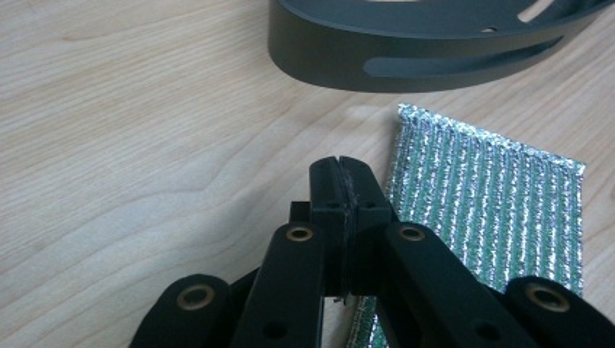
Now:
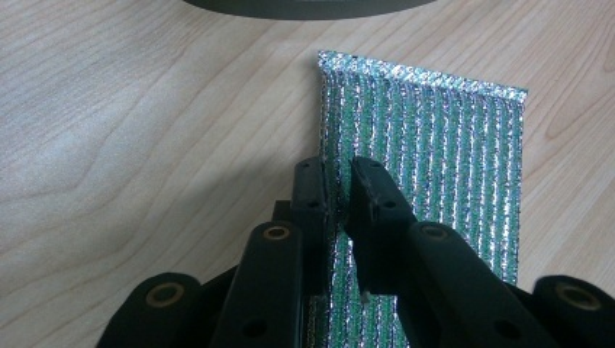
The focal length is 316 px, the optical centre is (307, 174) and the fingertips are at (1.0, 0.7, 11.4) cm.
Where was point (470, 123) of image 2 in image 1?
[525, 177]
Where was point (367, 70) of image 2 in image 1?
[437, 121]
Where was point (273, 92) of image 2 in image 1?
[351, 138]
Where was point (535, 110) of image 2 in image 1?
[595, 173]
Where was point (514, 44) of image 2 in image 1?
[561, 117]
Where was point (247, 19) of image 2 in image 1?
[335, 90]
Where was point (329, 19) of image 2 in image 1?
[396, 93]
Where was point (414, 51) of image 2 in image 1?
[467, 117]
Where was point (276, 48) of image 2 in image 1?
[355, 109]
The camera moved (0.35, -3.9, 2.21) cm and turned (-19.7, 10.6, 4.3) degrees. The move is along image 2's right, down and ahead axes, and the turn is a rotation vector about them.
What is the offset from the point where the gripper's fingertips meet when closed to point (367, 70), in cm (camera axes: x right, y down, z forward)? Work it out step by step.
In image 1: (437, 121)
Lens distortion: small
With the camera's turn undone = (437, 121) rotated by (19.7, -10.6, -4.3) degrees = (376, -4)
Shift in y = -4 - 70 = -74 px
Pixels from centre = -4 - 174 = -178 px
Depth = (focal length * move down - pixels from centre * move ahead) / shift = (316 * (-3.9) - (-178) * 2.21) / (-74) = (-1232.4 - (-393.38)) / (-74) = -839.02 / (-74) = 11.3 cm
Right of the camera = (x - centre x) * depth / focal length = (367 - 307) * 11.3 / 316 = 2.1 cm
Down from the camera = (y - centre y) * depth / focal length = (70 - 174) * 11.3 / 316 = -3.7 cm
Offset = (right, down, depth) - fingertips = (2.1, -3.7, 11.3) - (1.0, 0.7, 11.4) = (1.1, -4.4, -0.1) cm
Between the fingers? no
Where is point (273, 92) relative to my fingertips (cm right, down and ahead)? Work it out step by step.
In image 1: (351, 138)
Lens distortion: small
With the camera's turn undone = (351, 138) rotated by (19.7, -10.6, -4.3) degrees = (286, 18)
Shift in y = 18 - 92 = -74 px
Pixels from centre = 18 - 174 = -156 px
Depth = (focal length * move down - pixels from centre * move ahead) / shift = (316 * (-3.9) - (-156) * 2.21) / (-74) = (-1232.4 - (-344.76)) / (-74) = -887.64 / (-74) = 12.0 cm
Right of the camera = (x - centre x) * depth / focal length = (273 - 307) * 12.0 / 316 = -1.3 cm
Down from the camera = (y - centre y) * depth / focal length = (92 - 174) * 12.0 / 316 = -3.1 cm
Offset = (right, down, depth) - fingertips = (-1.3, -3.1, 12.0) - (1.0, 0.7, 11.4) = (-2.3, -3.8, 0.6) cm
Between the fingers? no
